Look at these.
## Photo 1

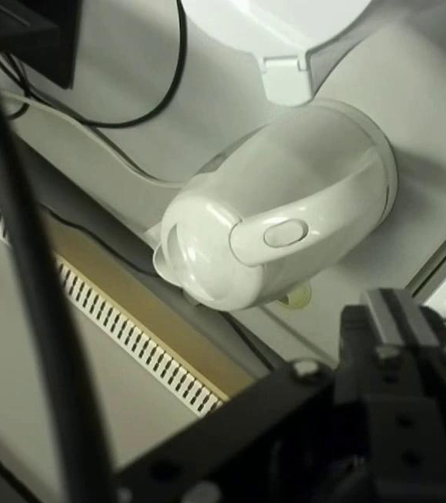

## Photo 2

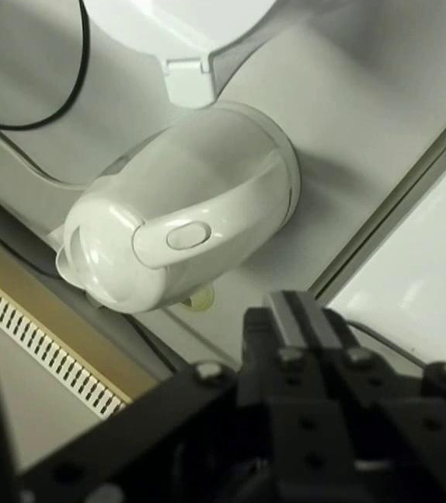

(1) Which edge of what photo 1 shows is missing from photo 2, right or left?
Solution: left
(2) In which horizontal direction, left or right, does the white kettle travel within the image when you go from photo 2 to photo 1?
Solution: right
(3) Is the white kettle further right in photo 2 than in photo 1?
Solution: no
